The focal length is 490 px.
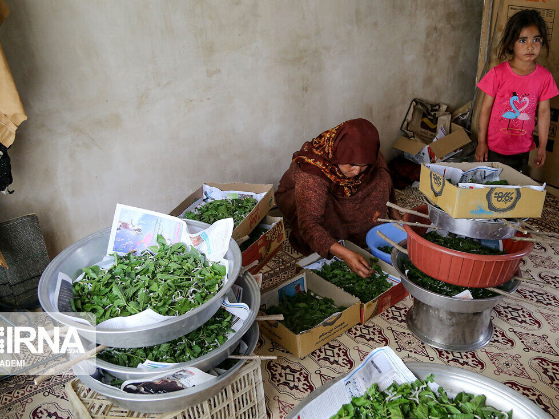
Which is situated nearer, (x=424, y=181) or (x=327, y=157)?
(x=424, y=181)

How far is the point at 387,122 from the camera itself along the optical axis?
388 centimetres

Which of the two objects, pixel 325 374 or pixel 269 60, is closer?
pixel 325 374

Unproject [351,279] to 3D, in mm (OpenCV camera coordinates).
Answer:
(363, 352, 2427)

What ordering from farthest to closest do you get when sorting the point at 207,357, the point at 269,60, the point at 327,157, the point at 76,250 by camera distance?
the point at 269,60, the point at 327,157, the point at 76,250, the point at 207,357

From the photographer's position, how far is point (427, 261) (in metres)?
1.96

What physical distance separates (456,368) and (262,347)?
1057mm

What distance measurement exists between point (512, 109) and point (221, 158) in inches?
74.4

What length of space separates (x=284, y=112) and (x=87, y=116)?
1253 mm

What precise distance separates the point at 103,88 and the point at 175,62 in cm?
42

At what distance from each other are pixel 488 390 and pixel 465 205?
28.0 inches

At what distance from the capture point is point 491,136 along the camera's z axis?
317 cm

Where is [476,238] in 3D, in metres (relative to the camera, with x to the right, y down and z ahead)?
(0.83, 0.12, 2.01)

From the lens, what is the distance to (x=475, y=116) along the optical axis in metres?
3.94

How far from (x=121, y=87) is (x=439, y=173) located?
170 cm

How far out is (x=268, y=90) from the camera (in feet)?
10.4

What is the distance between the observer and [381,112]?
3.80 metres

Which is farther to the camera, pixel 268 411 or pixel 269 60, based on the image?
pixel 269 60

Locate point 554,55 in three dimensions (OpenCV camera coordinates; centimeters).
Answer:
(199, -111, 342)

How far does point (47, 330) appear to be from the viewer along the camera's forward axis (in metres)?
2.46

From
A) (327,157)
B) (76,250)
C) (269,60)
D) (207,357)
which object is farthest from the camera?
(269,60)

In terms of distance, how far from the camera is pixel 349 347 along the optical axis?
2.21 meters

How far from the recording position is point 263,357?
160 centimetres
